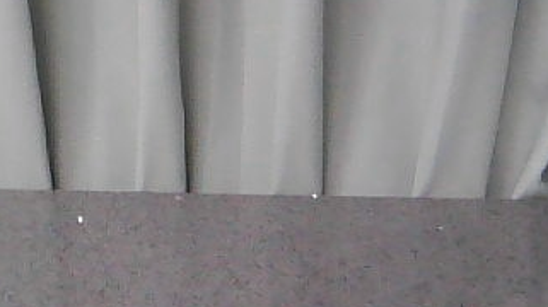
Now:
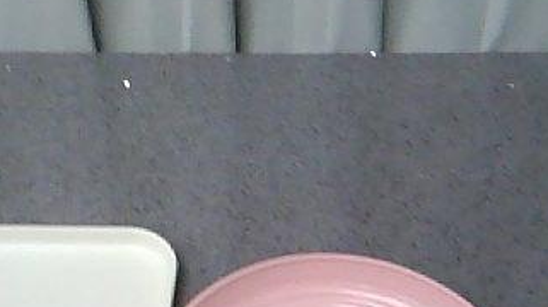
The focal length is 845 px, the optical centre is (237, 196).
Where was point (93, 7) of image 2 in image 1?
[51, 148]
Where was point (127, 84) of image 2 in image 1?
[80, 220]
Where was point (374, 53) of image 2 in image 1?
[315, 196]
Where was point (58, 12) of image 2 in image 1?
[18, 152]
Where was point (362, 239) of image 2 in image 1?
out of view
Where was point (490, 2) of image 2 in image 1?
[420, 153]
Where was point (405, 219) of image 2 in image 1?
out of view
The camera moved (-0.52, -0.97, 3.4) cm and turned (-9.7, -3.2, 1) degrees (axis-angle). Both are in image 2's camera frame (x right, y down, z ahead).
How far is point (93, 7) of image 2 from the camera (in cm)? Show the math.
In image 1: (51, 148)
Lens distortion: small
Corrected for the turn = (51, 148) rotated by (9.7, 3.2, -1) degrees = (94, 6)
Disparity in x = 94 - 93 = 1 px, too small to triangulate
Estimated depth ≈ 74.3 cm
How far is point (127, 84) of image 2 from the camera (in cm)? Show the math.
In image 1: (80, 220)
Lens distortion: small
Corrected for the turn = (80, 220) rotated by (9.7, 3.2, -1) degrees = (126, 79)
Disparity in y = 79 - 84 = -5 px, too small to triangulate
Estimated depth ≈ 72.0 cm
